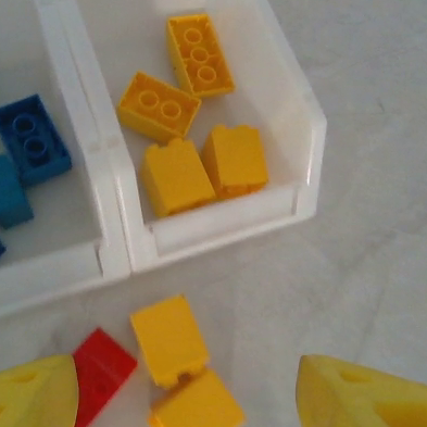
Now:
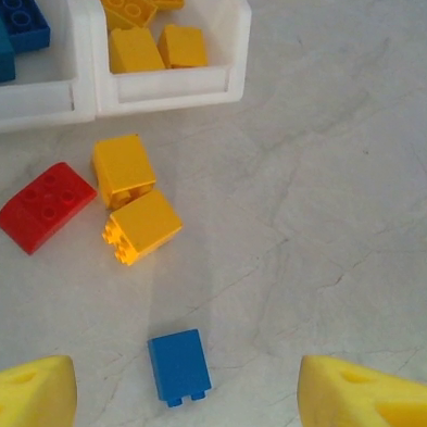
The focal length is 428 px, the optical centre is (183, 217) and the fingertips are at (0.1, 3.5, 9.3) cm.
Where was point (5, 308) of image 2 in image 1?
out of view
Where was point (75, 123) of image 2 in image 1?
[106, 285]
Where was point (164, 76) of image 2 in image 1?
[214, 213]
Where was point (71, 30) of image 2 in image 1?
[91, 189]
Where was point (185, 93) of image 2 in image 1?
[241, 227]
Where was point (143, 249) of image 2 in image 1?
out of view
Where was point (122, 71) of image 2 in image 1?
[160, 213]
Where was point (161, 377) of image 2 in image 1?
out of view
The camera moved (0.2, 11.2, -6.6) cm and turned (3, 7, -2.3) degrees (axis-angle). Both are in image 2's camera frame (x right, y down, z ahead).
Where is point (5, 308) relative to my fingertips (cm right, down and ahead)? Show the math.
In image 1: out of view, so can't triangulate
Depth ≈ 26.4 cm
Right of the camera = (x − centre x) × depth / focal length = (5 − 183) × 26.4 / 428 = -11.0 cm
Down from the camera = (y − centre y) × depth / focal length = (308 − 217) × 26.4 / 428 = 5.6 cm
Offset = (right, down, depth) − fingertips = (-11.0, 5.6, 26.4) − (0.1, 3.5, 9.3) = (-11.1, 2.1, 17.1) cm
Between the fingers? no
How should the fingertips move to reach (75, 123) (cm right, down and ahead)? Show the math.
In image 1: (106, 285)
Lens distortion: small
Corrected for the turn = (106, 285) rotated by (-3, -7, 2.3) degrees = (46, 306)
Disparity in y = 306 − 123 = 183 px
Pixels from centre = 306 − 217 = 89 px
Depth = (focal length × move down − pixels from centre × move ahead) / disparity = (428 × 11.2 − 89 × (-6.6)) / 183 = (4793.6 − (-587.4)) / 183 = 5381 / 183 = 29.4 cm
Right of the camera = (x − centre x) × depth / focal length = (75 − 183) × 29.4 / 428 = -7.4 cm
Down from the camera = (y − centre y) × depth / focal length = (123 − 217) × 29.4 / 428 = -6.5 cm
Offset = (right, down, depth) − fingertips = (-7.4, -6.5, 29.4) − (0.1, 3.5, 9.3) = (-7.5, -10.0, 20.1) cm
Between the fingers? no
